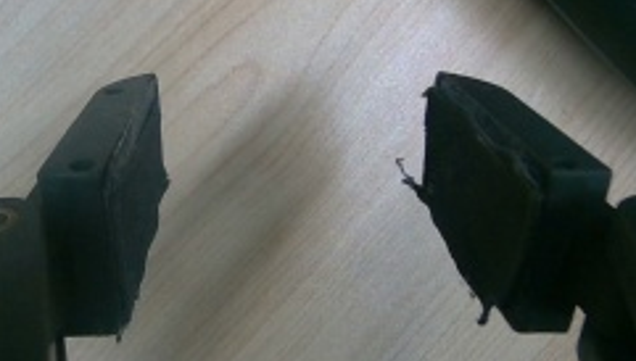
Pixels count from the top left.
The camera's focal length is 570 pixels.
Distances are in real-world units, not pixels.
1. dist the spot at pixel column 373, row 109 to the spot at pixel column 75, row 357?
Approximately 9.3 cm
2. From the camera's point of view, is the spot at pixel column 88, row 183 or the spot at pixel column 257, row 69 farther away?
The spot at pixel column 257, row 69
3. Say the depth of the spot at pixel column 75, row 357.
Approximately 13.3 cm
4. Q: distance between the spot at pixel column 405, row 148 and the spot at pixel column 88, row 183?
Approximately 9.0 cm
